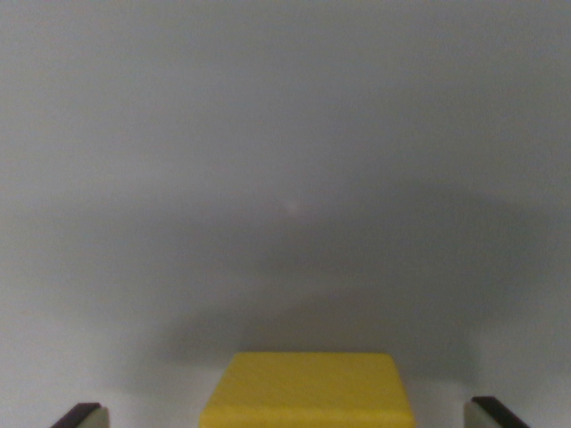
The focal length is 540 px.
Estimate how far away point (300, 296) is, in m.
0.16
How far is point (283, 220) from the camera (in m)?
0.16
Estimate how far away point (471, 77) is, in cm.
15.7
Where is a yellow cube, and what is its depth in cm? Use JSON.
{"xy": [309, 392], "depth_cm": 13.7}
